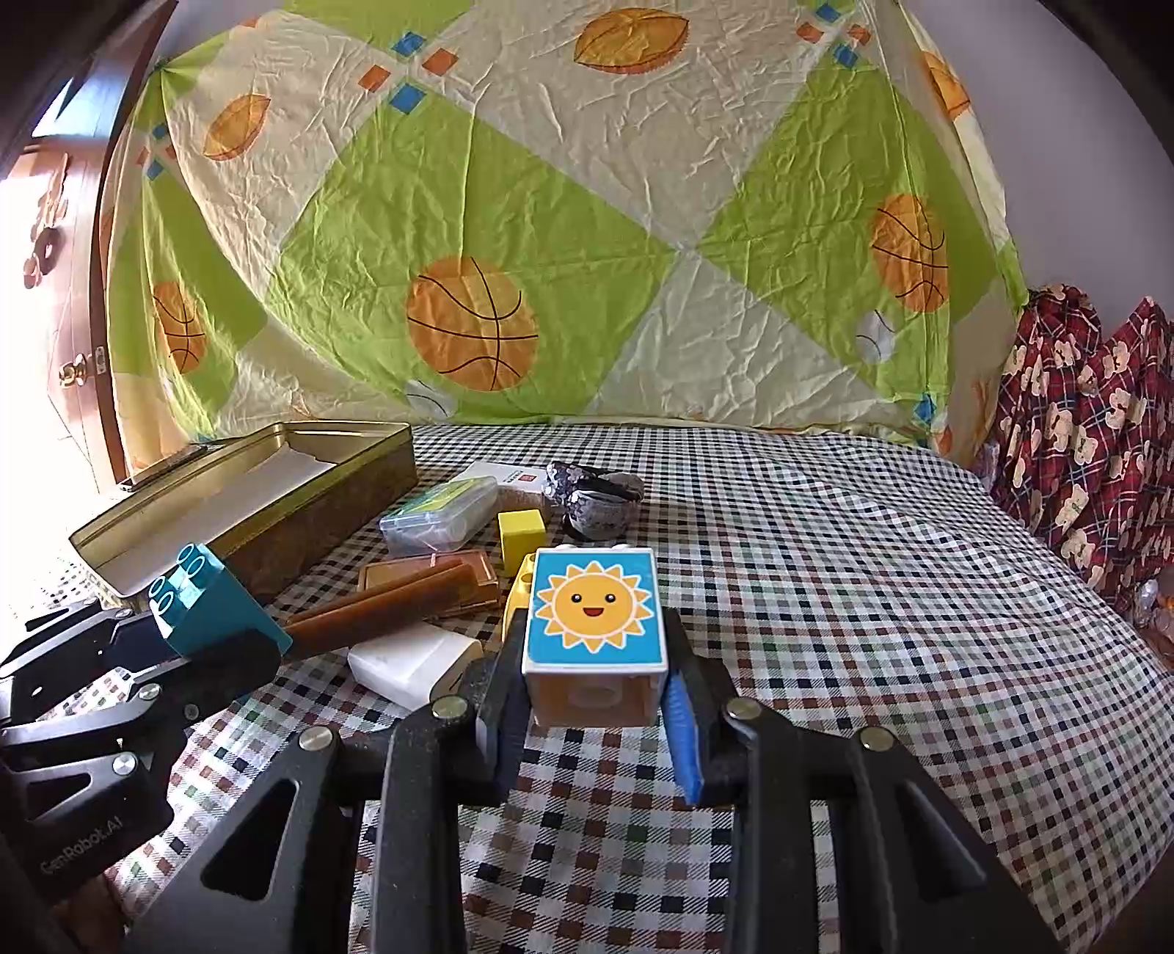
gripper opening for the sun block near (593, 657)	31 millimeters
range to the sun block near (593, 657)	93 millimeters
